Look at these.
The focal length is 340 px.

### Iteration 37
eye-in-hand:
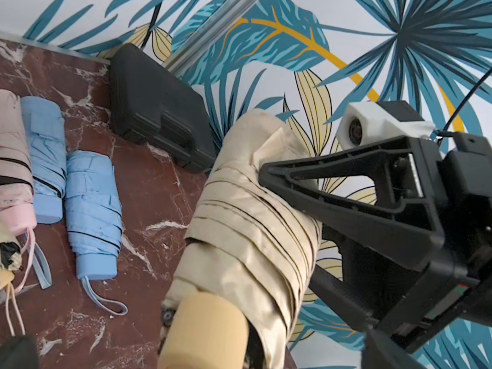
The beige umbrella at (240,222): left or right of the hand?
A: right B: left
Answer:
A

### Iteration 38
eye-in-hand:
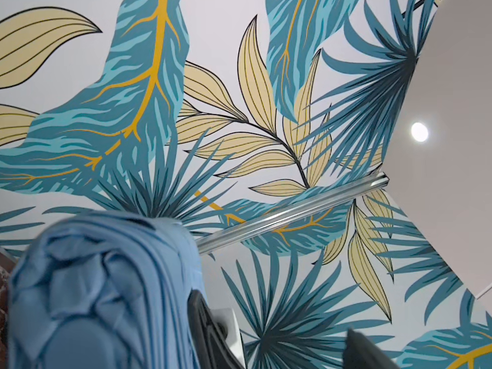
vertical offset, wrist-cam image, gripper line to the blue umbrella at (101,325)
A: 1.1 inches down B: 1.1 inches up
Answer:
B

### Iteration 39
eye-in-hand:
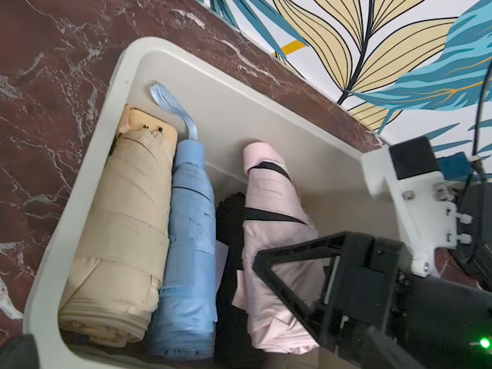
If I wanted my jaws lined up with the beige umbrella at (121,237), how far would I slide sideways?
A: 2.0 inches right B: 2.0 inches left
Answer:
B

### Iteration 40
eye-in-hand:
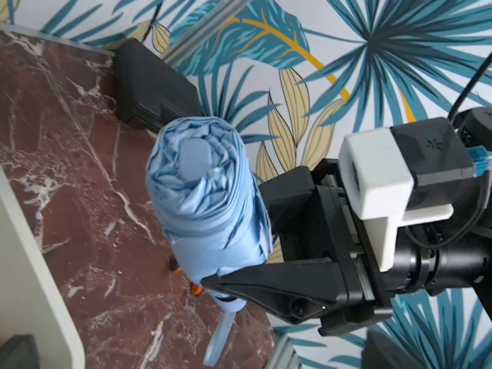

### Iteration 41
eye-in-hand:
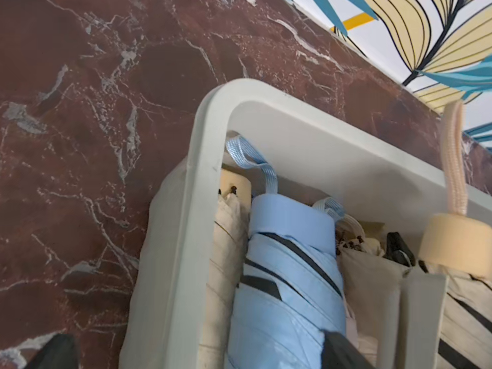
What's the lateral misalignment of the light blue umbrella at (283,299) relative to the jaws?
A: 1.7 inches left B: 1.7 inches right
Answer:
B
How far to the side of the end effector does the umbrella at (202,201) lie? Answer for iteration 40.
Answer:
0.1 inches right
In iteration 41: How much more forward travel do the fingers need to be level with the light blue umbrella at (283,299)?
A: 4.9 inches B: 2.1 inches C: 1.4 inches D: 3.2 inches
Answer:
B
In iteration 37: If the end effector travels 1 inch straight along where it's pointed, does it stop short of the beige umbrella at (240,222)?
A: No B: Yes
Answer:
B
